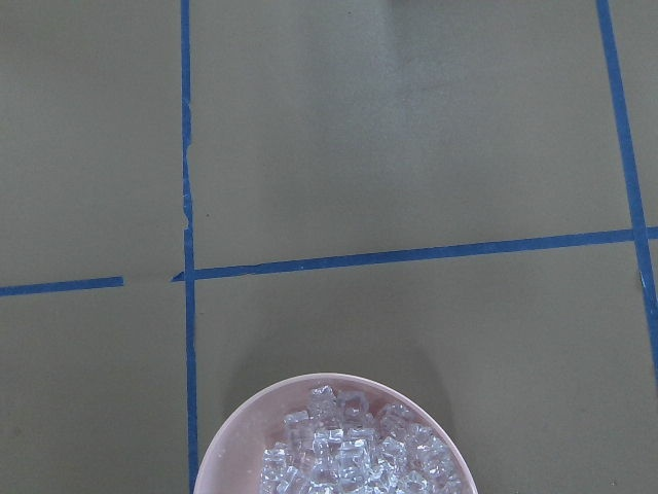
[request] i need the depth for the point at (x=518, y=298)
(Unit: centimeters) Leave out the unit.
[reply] 41.0
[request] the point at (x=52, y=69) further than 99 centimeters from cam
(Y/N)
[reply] N
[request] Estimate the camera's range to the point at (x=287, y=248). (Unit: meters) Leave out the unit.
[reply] 0.454
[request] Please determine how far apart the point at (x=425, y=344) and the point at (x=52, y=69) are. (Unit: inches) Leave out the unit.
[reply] 19.6
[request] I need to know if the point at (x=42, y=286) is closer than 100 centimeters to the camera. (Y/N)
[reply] Y
